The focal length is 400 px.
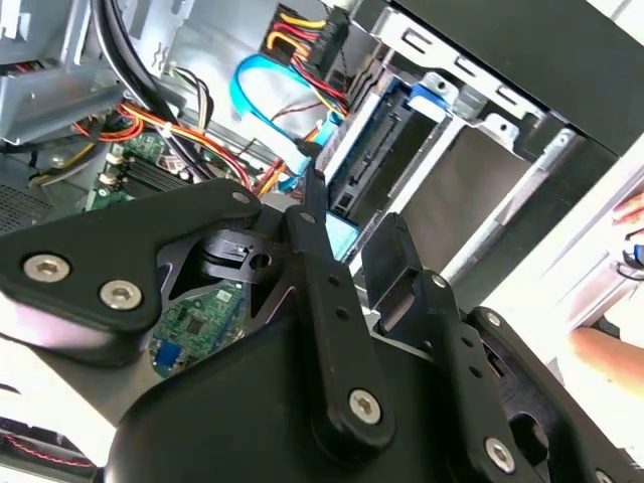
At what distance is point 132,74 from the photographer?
0.22 metres

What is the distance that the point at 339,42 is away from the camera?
0.508ft

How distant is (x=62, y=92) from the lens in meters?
0.23

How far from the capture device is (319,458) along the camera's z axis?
61 millimetres

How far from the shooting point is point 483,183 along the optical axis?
25.2cm

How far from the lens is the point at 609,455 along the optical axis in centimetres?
8.4

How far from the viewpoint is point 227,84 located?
0.32 metres

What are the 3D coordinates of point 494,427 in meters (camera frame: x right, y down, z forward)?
(0.032, 0.035, 0.073)

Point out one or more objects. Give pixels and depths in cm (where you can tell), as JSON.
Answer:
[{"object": "disk", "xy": [366, 152], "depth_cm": 19.6}, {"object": "blue data cable", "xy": [243, 98]}]

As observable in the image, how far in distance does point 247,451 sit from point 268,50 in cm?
17.1

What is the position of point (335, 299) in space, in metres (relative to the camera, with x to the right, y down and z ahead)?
(0.003, 0.013, 0.085)

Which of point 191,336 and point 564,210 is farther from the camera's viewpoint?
point 191,336

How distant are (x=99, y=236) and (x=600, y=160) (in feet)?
0.64

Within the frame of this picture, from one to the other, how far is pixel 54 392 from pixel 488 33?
171mm

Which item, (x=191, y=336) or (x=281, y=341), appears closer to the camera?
(x=281, y=341)

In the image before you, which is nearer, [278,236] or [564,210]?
[278,236]

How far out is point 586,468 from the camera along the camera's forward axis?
0.08m

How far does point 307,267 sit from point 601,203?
0.39m
